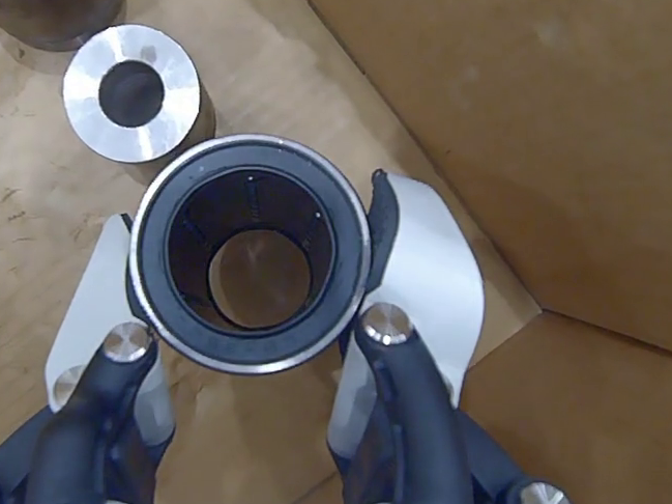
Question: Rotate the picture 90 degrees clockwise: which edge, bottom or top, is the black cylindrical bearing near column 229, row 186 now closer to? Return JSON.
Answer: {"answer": "top"}

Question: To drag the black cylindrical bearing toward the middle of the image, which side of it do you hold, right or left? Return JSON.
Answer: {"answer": "right"}

